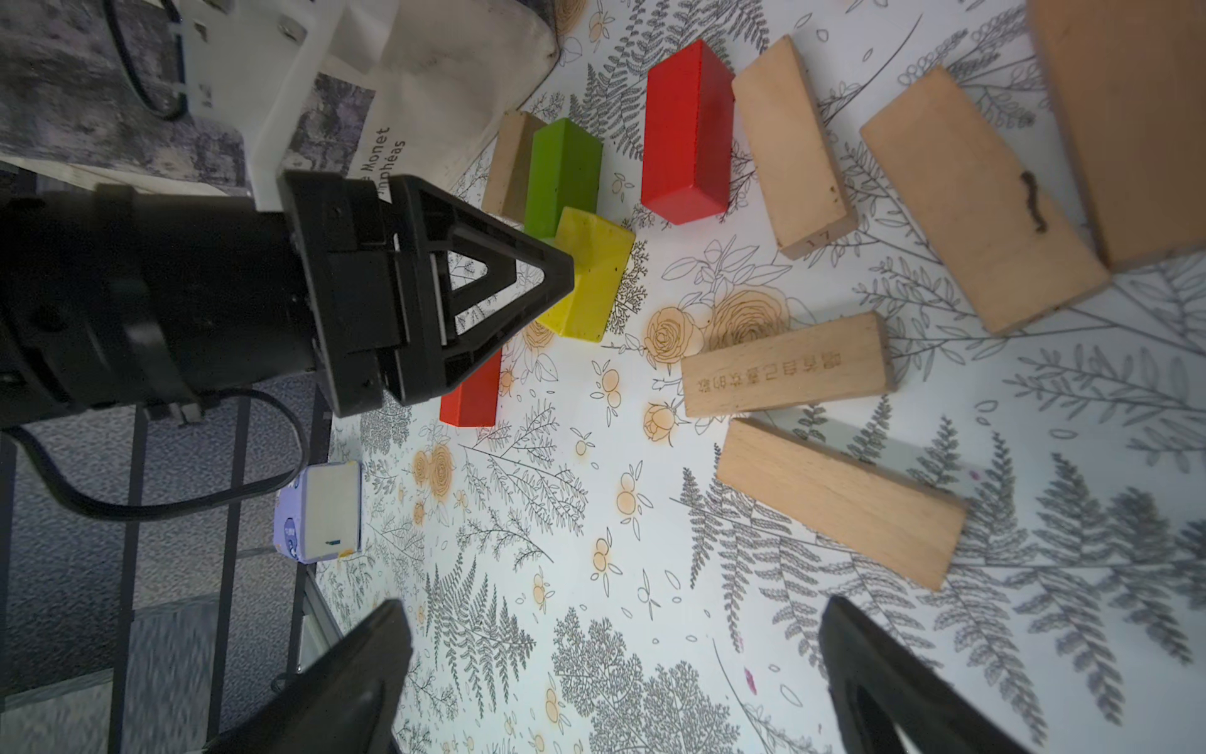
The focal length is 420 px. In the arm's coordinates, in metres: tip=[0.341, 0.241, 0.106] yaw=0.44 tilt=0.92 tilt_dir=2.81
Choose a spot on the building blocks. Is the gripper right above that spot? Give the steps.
Building blocks: pixel (791, 379)
Going straight down, the gripper lands at: (783, 544)
Error right in the picture ≈ 0.012 m
Error up in the picture ≈ 0.058 m
Picture right, in the arm's axes = (cos(yaw), sin(yaw)) = (cos(0.44), sin(0.44)) = (0.905, 0.426)
Picture up, in the arm's axes = (-sin(yaw), cos(yaw)) = (-0.426, 0.905)
Move = error right · picture right + error up · picture up = 0.012 · (0.905, 0.426) + 0.058 · (-0.426, 0.905) = (-0.014, 0.058) m
Target = tip + move = (0.341, 0.241) + (-0.014, 0.058) = (0.327, 0.299) m
Length of the move = √((-0.014)² + 0.058²) = 0.060 m
Lined up (within 0.02 m)? 0.060 ≥ 0.02, so no
